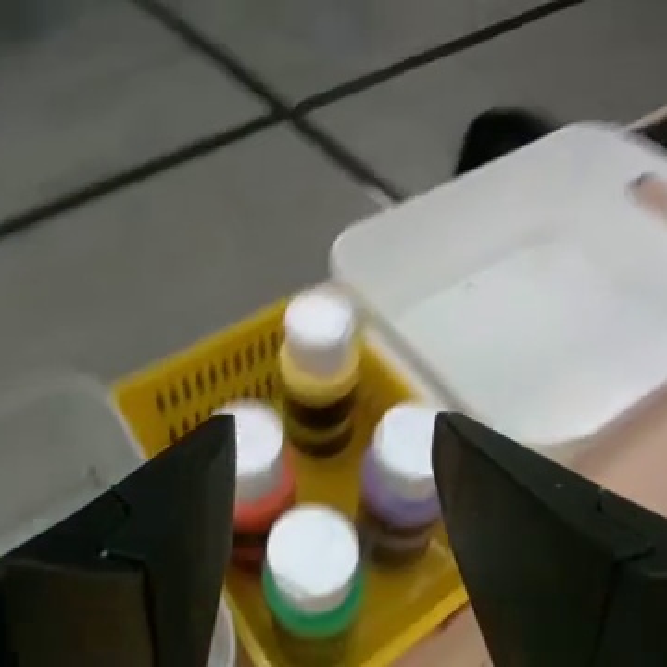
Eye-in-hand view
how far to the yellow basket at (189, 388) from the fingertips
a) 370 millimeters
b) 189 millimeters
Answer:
b
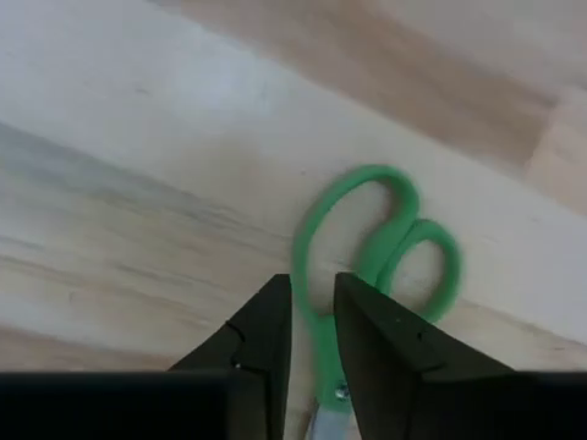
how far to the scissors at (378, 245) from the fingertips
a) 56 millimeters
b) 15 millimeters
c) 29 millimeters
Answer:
c
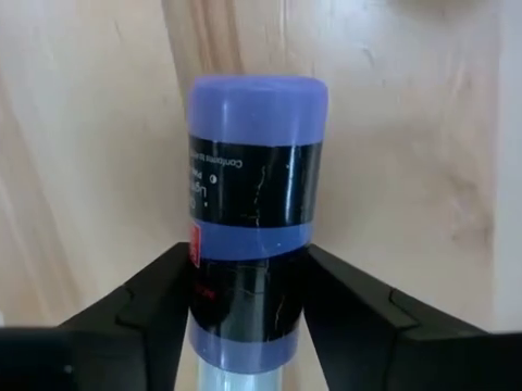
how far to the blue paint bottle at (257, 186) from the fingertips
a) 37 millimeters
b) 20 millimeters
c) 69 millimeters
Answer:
a
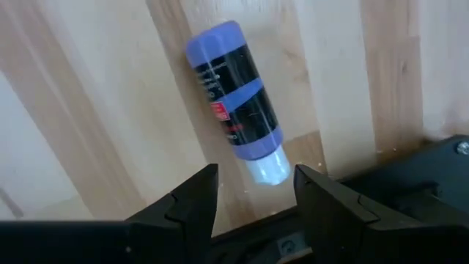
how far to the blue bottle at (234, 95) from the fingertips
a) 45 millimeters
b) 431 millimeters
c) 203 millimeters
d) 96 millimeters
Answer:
a
